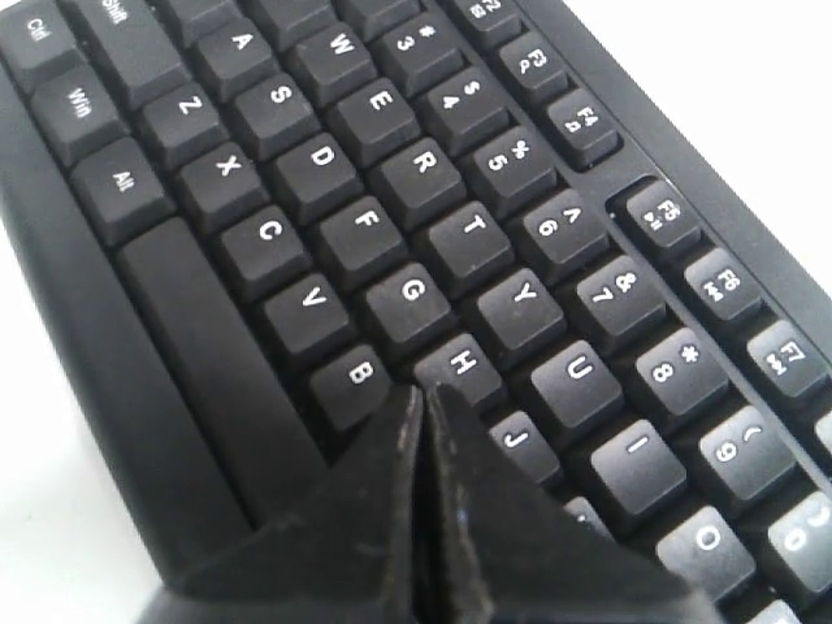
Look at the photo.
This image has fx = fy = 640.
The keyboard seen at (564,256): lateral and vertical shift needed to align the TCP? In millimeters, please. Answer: right by 31; up by 32
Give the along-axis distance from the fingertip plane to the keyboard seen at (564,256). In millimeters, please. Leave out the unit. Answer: 29
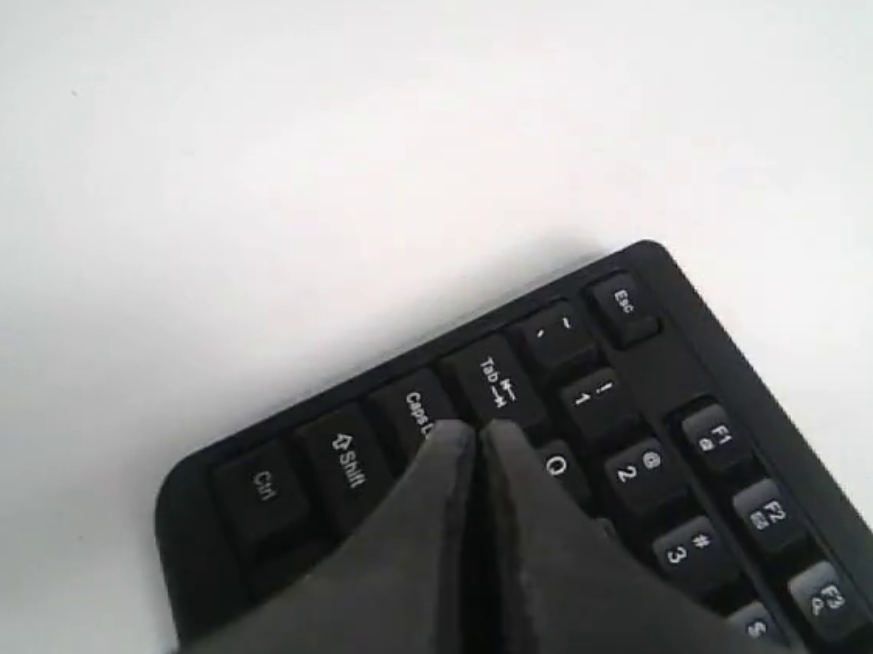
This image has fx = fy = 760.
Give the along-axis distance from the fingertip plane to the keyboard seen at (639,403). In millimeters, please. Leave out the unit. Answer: 59
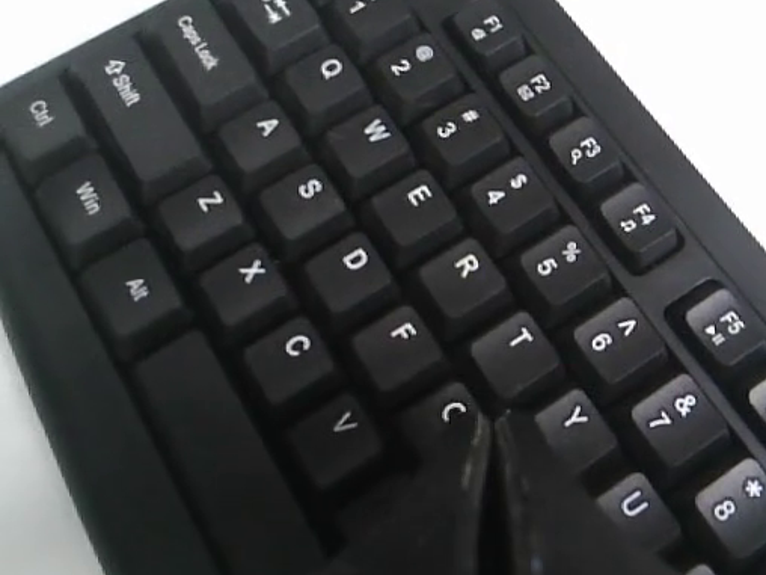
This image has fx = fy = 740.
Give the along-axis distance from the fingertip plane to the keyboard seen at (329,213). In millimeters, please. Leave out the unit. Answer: 52
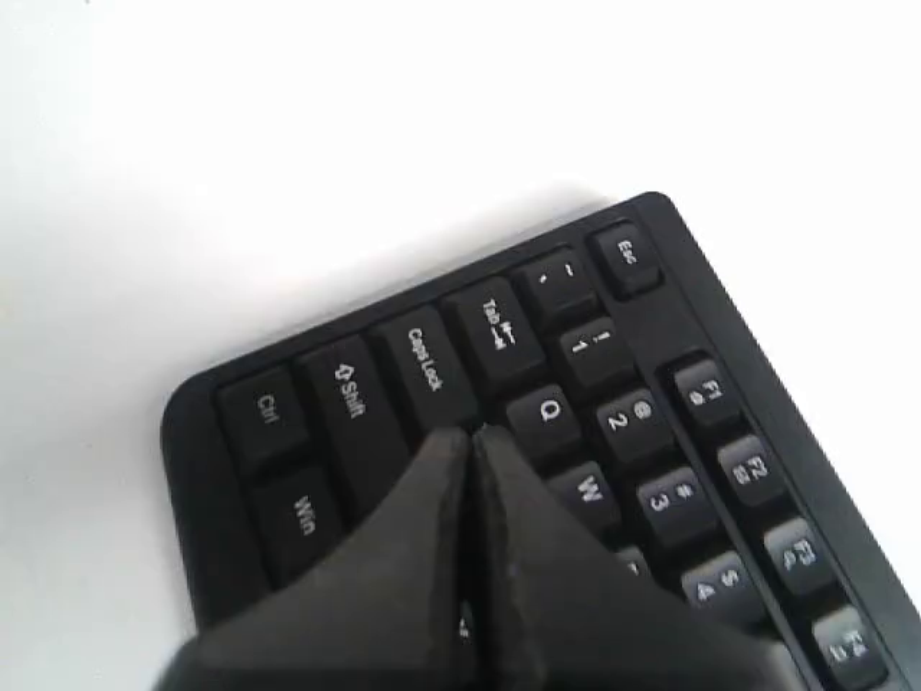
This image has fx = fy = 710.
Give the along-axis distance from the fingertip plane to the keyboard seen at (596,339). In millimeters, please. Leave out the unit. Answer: 55
